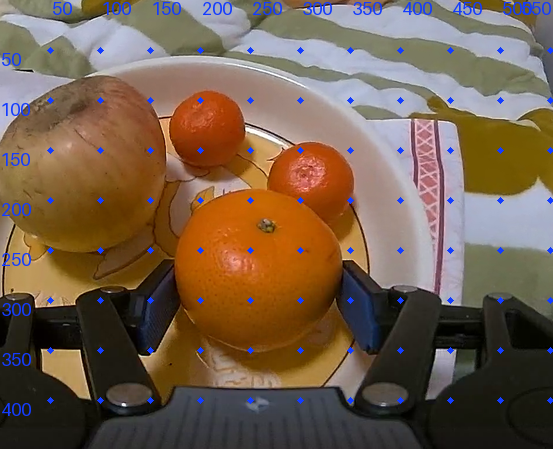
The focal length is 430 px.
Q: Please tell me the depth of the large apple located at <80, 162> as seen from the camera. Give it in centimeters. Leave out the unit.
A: 13.5
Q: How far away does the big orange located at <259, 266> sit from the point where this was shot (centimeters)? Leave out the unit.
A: 11.9
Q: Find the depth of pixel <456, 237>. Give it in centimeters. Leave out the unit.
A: 20.4
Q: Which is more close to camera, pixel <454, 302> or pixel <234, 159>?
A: pixel <454, 302>
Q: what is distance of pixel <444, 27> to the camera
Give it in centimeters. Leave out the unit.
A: 62.2
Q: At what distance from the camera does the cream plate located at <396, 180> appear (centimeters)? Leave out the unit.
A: 18.2
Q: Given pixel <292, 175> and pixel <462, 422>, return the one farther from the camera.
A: pixel <292, 175>
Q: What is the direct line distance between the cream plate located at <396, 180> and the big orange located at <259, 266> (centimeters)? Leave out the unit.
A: 8.9
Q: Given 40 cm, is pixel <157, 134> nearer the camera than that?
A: yep
